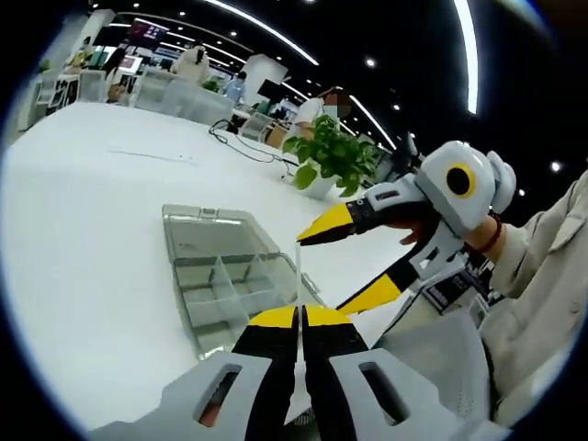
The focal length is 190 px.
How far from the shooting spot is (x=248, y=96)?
13.680 feet

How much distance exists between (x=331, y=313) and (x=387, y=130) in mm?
6183

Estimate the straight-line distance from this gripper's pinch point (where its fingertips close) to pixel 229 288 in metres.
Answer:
0.100

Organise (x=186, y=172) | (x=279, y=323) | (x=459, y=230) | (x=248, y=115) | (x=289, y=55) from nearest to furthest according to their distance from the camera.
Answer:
(x=279, y=323)
(x=459, y=230)
(x=186, y=172)
(x=248, y=115)
(x=289, y=55)

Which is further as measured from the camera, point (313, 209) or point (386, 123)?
point (386, 123)

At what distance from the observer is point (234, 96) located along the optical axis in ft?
10.229

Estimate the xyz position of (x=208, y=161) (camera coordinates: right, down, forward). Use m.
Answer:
(-0.277, -0.179, 0.528)

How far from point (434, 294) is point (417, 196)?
3341 millimetres

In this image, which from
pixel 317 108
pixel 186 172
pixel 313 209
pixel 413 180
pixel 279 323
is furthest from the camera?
pixel 317 108

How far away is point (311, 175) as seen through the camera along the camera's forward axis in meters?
0.661

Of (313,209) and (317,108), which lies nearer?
(313,209)

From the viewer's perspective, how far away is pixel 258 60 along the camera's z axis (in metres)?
3.978

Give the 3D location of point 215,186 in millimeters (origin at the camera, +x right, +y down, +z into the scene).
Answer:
(-201, -81, 433)

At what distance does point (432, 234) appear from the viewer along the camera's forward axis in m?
0.140

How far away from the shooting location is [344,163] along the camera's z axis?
649 mm

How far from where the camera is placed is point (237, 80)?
9.930ft

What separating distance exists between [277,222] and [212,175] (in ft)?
0.715

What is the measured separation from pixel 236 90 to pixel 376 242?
3.848m

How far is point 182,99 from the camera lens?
0.770 m

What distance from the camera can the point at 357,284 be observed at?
0.397 metres

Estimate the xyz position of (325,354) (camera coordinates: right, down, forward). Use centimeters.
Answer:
(1.0, 5.0, 5.8)

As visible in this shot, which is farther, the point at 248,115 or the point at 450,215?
the point at 248,115

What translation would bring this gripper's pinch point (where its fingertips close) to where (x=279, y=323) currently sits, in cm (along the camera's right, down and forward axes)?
(-1.3, -0.8, -3.1)

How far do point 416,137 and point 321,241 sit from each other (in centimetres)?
585.7

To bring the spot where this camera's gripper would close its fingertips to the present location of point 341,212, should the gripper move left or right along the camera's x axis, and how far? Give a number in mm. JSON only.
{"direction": "right", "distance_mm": 31}

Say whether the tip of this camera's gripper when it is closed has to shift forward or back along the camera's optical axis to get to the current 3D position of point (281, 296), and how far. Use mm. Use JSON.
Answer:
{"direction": "forward", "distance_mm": 89}

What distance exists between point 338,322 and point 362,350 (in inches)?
0.95
